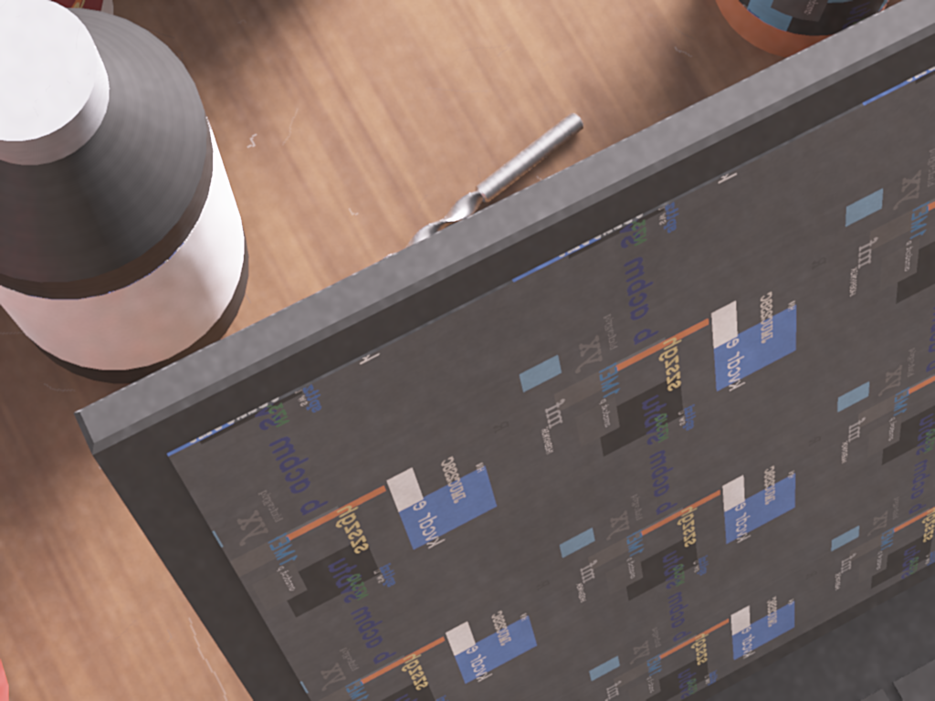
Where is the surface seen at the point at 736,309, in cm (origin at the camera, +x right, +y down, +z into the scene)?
(4.5, -0.7, 30.4)

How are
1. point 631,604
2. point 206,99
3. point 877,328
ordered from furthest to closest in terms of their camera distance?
point 206,99 > point 631,604 > point 877,328

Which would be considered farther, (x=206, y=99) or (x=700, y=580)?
(x=206, y=99)

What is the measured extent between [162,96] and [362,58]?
0.388ft

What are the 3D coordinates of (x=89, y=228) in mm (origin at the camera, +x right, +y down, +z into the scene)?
(-77, -25, 372)

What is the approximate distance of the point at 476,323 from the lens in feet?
0.89

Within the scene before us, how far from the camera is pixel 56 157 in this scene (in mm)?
357

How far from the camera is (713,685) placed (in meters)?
0.43

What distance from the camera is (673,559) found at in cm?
36.6

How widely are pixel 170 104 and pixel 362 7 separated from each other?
0.12 meters

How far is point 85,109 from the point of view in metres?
0.35

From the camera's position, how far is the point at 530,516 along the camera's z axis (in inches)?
12.76

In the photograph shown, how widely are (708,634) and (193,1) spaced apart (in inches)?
8.73

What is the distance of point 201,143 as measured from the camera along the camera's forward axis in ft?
1.27

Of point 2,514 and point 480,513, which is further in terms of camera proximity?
point 2,514

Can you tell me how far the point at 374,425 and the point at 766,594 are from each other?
0.15 m

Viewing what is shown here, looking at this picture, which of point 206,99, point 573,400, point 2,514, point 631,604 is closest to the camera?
point 573,400

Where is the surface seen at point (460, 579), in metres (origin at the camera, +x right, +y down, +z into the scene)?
(-0.001, 0.042, 0.330)

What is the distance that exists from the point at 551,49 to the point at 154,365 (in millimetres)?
137

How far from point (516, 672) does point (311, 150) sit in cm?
17.0

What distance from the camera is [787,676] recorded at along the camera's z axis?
1.431 ft

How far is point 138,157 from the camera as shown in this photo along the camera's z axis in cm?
37.2

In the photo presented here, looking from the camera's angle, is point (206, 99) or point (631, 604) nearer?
point (631, 604)
